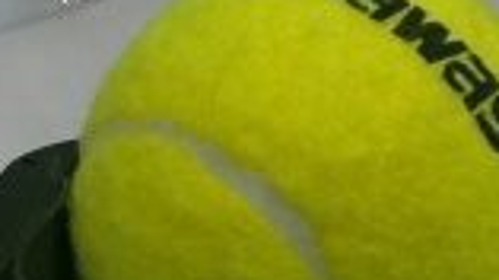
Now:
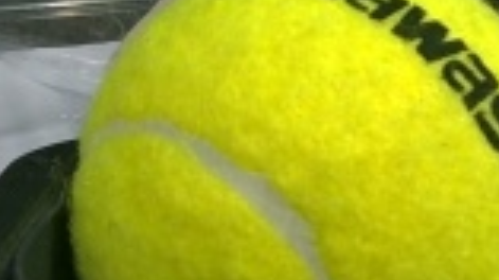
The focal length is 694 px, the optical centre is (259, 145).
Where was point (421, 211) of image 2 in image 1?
moved
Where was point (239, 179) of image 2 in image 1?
moved
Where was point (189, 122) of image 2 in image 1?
moved
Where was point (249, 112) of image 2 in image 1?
moved
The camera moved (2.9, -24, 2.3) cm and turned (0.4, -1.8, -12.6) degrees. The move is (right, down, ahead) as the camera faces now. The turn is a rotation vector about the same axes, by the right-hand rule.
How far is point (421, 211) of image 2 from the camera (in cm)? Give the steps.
Same point in image 1: it moved, so can't triangulate
Depth ≈ 6.4 cm
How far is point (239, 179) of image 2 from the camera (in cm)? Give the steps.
Same point in image 1: it moved, so can't triangulate
Depth ≈ 6.7 cm
